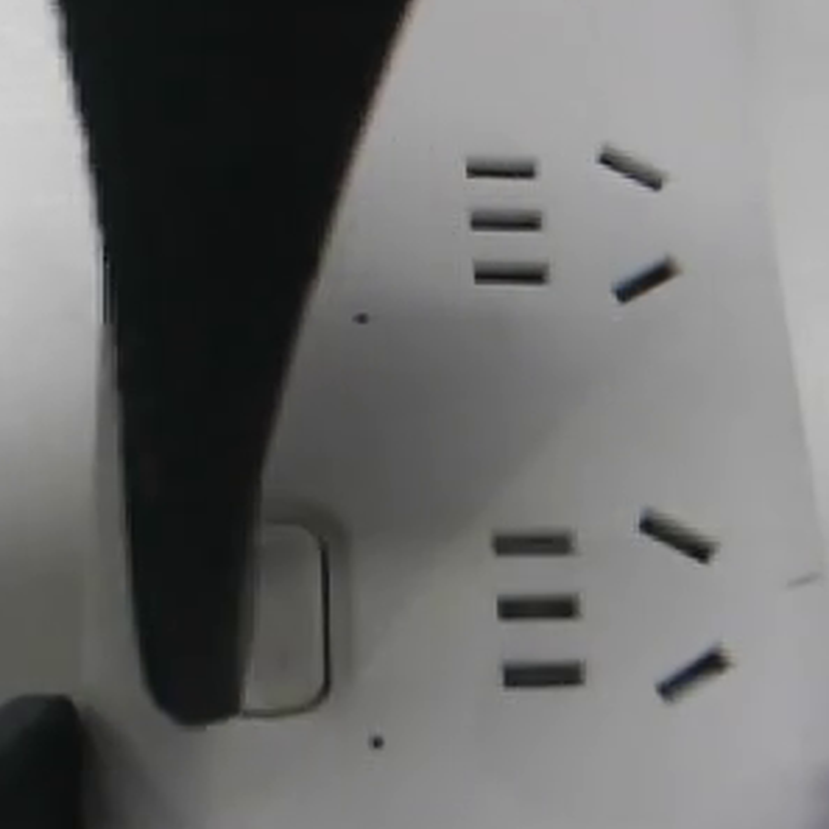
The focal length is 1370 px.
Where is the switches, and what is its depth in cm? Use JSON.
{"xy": [286, 615], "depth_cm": 12.4}
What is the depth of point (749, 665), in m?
0.13
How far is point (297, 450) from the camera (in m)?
0.13
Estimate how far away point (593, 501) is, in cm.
13.2
